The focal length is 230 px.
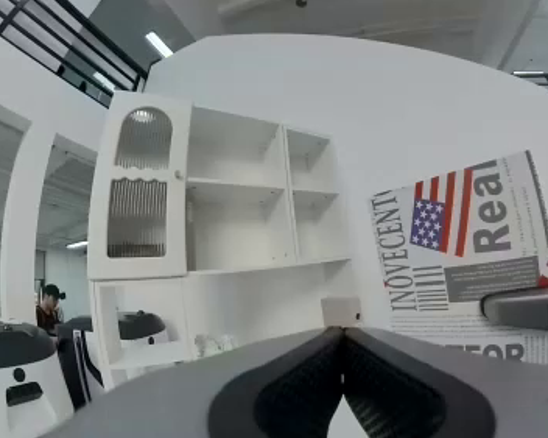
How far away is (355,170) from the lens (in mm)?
1053

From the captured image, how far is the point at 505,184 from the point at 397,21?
377.2cm

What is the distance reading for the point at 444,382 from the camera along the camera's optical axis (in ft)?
0.16

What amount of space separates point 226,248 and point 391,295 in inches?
35.98

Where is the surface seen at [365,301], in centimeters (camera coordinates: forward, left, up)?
(95.2, -39.1, -37.3)

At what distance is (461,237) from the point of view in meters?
0.17

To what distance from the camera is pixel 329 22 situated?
297.4 centimetres

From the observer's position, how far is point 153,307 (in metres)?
1.57

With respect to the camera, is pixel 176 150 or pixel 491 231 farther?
pixel 176 150

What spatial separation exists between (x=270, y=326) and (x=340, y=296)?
426mm

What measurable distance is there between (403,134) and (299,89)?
2.505 feet

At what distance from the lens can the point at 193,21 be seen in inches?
116.95

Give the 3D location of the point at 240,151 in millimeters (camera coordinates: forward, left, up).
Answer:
(1200, 176, 339)

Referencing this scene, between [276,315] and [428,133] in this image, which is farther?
[276,315]

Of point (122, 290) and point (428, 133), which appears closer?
point (428, 133)

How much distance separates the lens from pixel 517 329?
0.13m

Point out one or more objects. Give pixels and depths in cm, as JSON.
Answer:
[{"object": "book", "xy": [466, 250], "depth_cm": 16.9}]

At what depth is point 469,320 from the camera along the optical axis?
165 mm
